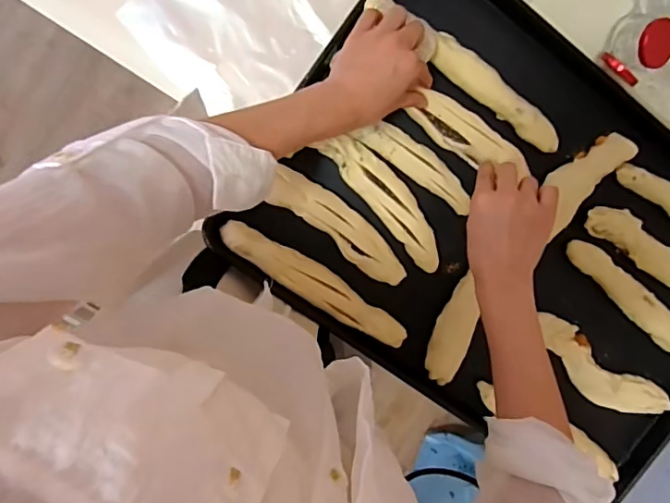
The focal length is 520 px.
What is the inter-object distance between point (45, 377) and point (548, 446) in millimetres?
329

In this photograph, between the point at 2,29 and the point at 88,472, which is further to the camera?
the point at 2,29

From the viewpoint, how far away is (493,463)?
0.392 metres

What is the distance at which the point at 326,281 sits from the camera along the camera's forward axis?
574mm

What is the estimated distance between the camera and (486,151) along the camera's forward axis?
0.551 metres

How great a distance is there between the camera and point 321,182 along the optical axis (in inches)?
22.28

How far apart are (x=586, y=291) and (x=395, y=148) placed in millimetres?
286

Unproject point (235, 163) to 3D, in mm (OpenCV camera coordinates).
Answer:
(-70, -62, 373)

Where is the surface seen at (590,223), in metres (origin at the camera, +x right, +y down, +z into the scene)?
(0.294, -0.033, 0.576)

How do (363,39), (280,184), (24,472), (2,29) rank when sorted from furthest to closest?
(2,29) → (280,184) → (363,39) → (24,472)

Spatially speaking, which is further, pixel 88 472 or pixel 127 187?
pixel 127 187

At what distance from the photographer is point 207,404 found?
0.238m

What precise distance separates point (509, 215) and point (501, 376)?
0.137 metres

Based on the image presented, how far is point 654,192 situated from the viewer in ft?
1.860

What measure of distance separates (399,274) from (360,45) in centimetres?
24.1

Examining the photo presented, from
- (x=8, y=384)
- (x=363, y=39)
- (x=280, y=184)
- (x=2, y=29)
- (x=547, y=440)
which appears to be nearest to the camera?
(x=8, y=384)

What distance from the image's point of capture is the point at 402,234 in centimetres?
56.5

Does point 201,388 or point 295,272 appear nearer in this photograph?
point 201,388

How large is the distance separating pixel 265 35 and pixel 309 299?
0.283 meters

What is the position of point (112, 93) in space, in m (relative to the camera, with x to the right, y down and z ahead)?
(-0.547, -0.390, 1.331)

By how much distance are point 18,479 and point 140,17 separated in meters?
0.498

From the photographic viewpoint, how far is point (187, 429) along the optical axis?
21.2cm

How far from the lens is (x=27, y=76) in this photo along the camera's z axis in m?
1.316
